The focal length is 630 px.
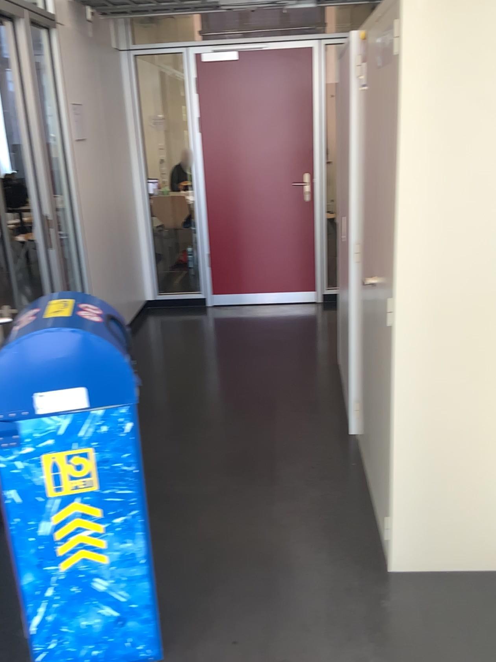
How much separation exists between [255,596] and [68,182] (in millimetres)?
2667

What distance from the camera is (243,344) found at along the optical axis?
4550 mm

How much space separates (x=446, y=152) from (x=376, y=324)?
2.26ft

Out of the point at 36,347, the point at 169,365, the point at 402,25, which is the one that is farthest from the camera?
the point at 169,365

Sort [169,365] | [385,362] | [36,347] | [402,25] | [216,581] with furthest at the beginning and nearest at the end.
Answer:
1. [169,365]
2. [216,581]
3. [385,362]
4. [402,25]
5. [36,347]

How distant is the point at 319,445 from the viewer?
313 centimetres

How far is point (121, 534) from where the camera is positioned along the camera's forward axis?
1.77 metres

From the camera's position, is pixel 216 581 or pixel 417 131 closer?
pixel 417 131

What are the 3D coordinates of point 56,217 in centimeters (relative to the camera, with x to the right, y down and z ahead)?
(-111, -66, 365)

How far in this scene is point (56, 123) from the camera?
11.9 feet

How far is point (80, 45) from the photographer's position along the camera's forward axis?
403 cm

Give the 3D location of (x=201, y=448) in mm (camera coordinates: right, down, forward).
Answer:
(-232, 587, 3162)

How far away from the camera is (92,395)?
1640 millimetres

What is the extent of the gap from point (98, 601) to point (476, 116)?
5.77 feet

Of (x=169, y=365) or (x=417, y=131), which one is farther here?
(x=169, y=365)

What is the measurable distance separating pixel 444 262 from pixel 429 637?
3.81 ft

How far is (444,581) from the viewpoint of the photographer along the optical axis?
7.20 ft

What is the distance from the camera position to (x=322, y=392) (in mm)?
3734

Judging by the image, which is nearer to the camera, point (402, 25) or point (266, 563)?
point (402, 25)

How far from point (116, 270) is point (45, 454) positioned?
3345 mm

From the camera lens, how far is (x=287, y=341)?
457cm

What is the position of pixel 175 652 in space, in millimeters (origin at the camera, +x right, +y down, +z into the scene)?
(-224, 986, 1951)

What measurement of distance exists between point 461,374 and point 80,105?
308 cm
